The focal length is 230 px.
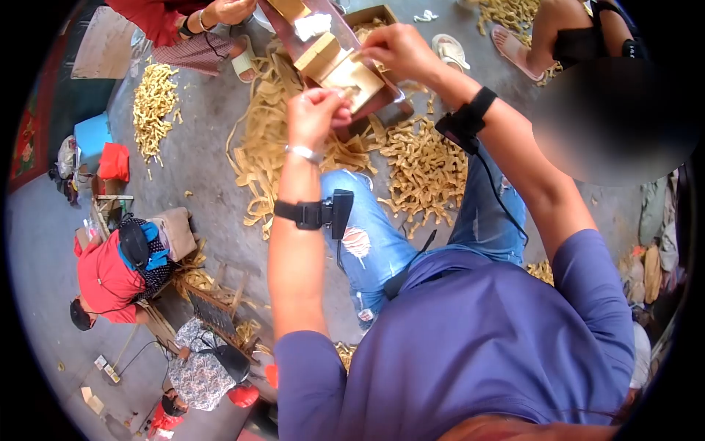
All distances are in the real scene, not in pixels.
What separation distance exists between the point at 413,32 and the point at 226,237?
1222 mm

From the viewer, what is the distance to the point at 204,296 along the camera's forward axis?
86.9 cm

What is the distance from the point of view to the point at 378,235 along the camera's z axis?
0.386m

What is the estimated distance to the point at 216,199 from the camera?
3.331ft

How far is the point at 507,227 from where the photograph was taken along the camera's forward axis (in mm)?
336

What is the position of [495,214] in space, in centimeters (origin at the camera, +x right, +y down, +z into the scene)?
(25.7, -0.4, 33.7)

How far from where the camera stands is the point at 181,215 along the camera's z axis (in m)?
0.977

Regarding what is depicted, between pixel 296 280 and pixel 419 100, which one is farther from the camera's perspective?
pixel 419 100

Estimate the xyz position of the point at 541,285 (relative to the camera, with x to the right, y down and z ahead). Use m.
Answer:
(0.211, 0.076, 0.172)

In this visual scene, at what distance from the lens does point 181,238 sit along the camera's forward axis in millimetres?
963

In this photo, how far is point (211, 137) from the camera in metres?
0.906

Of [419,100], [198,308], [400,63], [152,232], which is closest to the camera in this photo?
[400,63]

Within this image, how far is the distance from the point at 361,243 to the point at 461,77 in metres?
0.290

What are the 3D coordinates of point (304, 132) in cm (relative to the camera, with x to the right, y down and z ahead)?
(-5.7, -10.6, 26.9)

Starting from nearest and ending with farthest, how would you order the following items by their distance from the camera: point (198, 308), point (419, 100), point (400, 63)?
point (400, 63) → point (419, 100) → point (198, 308)

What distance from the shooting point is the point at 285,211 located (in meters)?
0.283

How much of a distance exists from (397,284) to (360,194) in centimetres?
17.8

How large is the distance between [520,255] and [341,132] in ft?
1.980

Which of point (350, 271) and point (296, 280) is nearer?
point (296, 280)

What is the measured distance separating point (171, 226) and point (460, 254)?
1.259 m

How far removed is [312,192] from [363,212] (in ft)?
0.338

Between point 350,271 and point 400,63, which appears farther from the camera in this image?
point 350,271

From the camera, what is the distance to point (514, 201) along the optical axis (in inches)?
12.69
